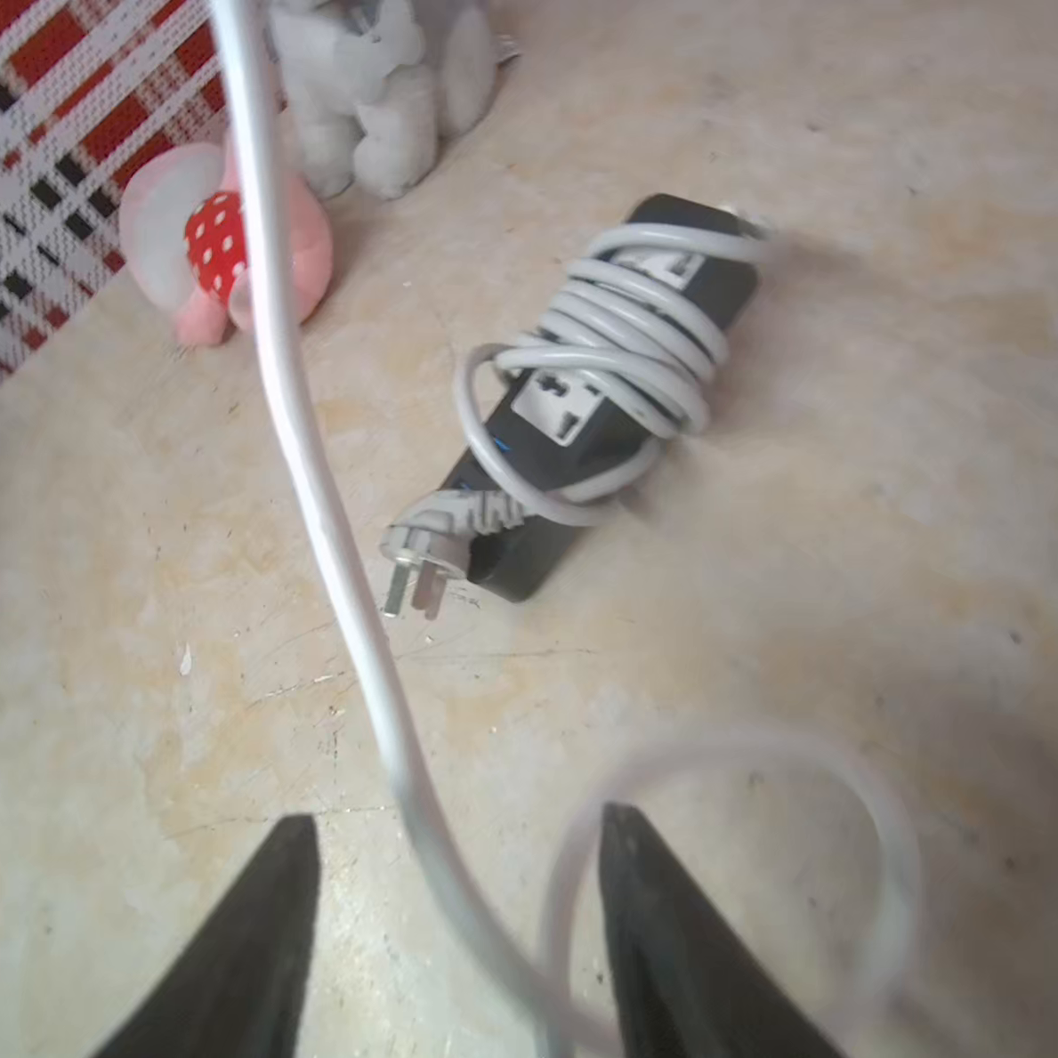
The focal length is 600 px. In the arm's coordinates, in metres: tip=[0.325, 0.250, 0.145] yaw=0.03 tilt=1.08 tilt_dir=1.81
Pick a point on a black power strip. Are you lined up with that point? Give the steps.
Black power strip: pixel (561, 442)
Going straight down, the gripper lands at: (600, 908)
Error right in the picture: about 0.013 m (as if seen from straight overhead; perspective puts the point's pixel left of the landing spot)
Error up in the picture: about 0.142 m
Picture right, in the arm's axes = (cos(yaw), sin(yaw)) = (cos(0.03), sin(0.03)) = (1.000, 0.030)
Picture up, in the arm's axes = (-sin(yaw), cos(yaw)) = (-0.030, 1.000)
Move = error right * picture right + error up * picture up = 0.013 * (1.000, 0.030) + 0.142 * (-0.030, 1.000) = (0.009, 0.142) m
Goal = tip + move = (0.325, 0.250) + (0.009, 0.142) = (0.334, 0.392) m
Length of the move = sqrt(0.009^2 + 0.142^2) = 0.142 m
Lined up (within 0.02 m)? 0.142 >= 0.02, so no
